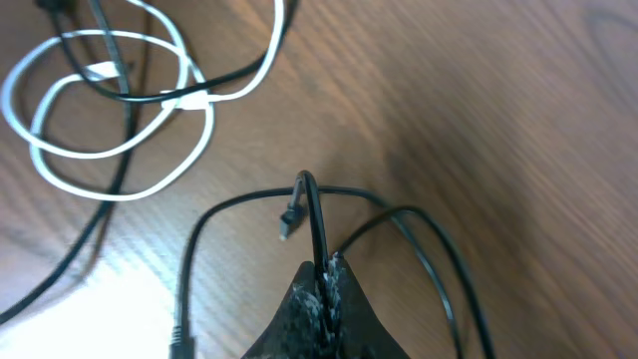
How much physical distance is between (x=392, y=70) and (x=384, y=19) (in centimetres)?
4.3

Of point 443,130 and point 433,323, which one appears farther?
point 443,130

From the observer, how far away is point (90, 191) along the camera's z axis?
19.3 cm

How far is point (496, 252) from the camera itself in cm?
23.5

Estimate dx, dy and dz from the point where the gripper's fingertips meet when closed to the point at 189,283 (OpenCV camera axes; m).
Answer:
(-0.076, 0.029, 0.101)

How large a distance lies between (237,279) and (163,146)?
9.7cm

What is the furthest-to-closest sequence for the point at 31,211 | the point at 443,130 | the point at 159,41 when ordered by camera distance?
the point at 443,130
the point at 159,41
the point at 31,211

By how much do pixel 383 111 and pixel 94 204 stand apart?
19.9 centimetres

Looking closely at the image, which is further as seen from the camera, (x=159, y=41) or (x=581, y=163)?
(x=581, y=163)

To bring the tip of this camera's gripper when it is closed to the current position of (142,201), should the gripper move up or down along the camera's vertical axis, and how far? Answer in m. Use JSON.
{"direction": "up", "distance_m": 0.020}

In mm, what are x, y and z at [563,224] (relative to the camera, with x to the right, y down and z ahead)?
(193, 36, 249)

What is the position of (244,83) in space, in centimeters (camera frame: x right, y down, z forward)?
(-4.9, -6.5, 22.1)

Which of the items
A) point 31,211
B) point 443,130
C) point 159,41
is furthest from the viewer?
point 443,130

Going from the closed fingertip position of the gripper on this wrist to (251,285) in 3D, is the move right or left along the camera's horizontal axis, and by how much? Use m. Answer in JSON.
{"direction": "left", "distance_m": 0.040}

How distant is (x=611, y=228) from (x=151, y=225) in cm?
34.3

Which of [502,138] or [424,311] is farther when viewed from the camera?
[502,138]

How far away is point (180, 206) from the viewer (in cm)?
20.2

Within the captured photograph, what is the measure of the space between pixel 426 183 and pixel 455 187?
0.91 inches

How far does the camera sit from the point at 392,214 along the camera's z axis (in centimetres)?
22.4

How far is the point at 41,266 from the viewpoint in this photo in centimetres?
18.3

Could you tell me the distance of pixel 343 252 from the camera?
215 millimetres

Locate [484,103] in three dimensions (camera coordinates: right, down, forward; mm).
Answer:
(133, -59, 254)

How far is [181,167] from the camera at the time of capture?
0.205m

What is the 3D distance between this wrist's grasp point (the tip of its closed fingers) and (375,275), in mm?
131

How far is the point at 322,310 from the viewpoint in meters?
0.068

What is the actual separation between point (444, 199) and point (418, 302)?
74 mm

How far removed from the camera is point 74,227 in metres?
0.189
